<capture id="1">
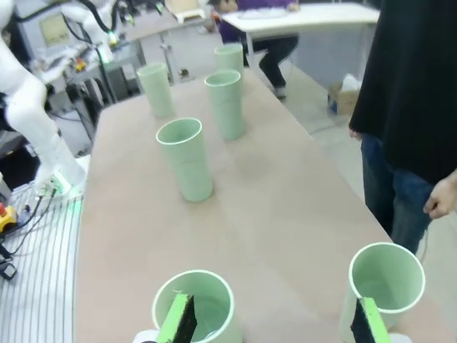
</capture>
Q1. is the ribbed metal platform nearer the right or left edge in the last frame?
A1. Left.

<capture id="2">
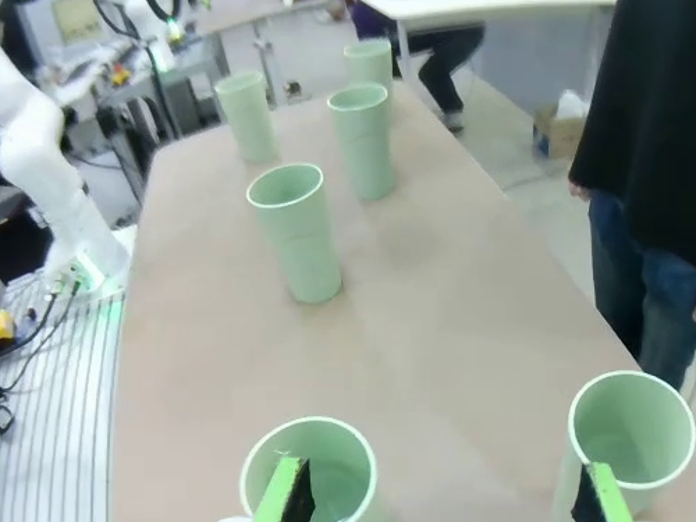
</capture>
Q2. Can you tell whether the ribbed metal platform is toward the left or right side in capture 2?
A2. Left.

